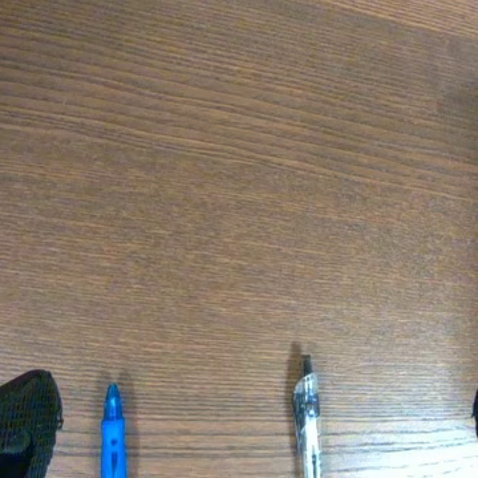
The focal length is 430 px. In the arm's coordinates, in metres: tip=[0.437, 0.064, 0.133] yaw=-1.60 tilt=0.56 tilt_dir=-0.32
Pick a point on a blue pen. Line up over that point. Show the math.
Blue pen: at (112, 416)
Going straight down, the gripper lands at: (225, 320)
Offset right in the picture ≈ -0.056 m
Offset up in the picture ≈ -0.047 m
Picture right, in the arm's axes = (cos(yaw), sin(yaw)) = (cos(-1.60), sin(-1.60)) = (-0.029, -1.000)
Picture up, in the arm's axes = (-sin(yaw), cos(yaw)) = (1.000, -0.029)
Move = offset right · picture right + offset up · picture up = -0.056 · (-0.029, -1.000) + (-0.047) · (1.000, -0.029) = (-0.045, 0.057) m
New position = tip + move = (0.437, 0.064) + (-0.045, 0.057) = (0.392, 0.121) m
Length of the move = √((-0.045)² + 0.057²) = 0.073 m
Lined up to begin with (within 0.02 m)? 0.073 ≥ 0.02, so no
